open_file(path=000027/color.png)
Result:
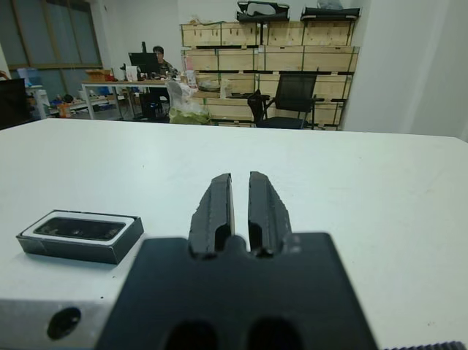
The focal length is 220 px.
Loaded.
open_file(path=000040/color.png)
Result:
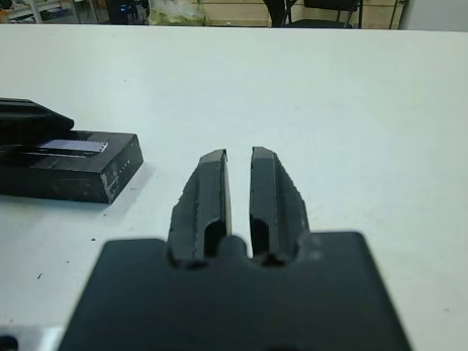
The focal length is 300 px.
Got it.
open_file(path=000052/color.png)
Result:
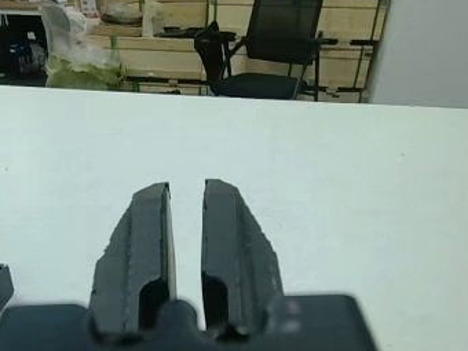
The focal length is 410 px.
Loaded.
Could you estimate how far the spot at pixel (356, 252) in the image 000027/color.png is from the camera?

About 8.6 in.

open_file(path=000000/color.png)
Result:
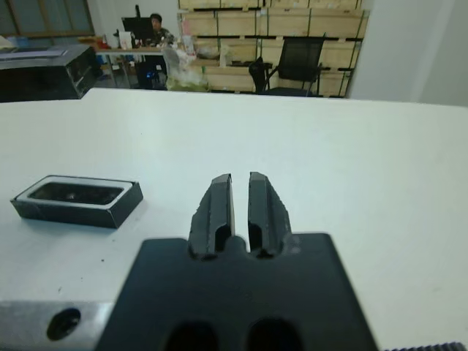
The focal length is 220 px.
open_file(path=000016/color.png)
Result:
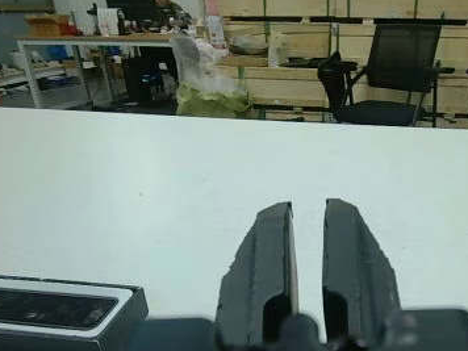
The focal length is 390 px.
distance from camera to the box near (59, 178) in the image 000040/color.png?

Estimated at 8.0 in.

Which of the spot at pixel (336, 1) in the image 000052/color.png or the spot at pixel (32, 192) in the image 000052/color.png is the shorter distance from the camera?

The spot at pixel (32, 192) in the image 000052/color.png, I think.

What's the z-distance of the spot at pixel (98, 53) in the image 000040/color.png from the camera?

It's roughly 20.5 in from the lens.

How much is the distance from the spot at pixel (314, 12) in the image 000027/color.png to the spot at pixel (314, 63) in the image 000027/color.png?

That's roughly 19.7 in.

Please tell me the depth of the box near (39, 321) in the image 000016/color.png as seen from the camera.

Looks like 9.1 in.

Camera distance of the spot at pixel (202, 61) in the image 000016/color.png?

108.7 in or so.

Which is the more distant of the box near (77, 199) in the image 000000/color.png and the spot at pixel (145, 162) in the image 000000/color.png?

I'd go with the spot at pixel (145, 162) in the image 000000/color.png.

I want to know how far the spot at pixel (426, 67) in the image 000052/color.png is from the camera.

It's about 98.2 in away.

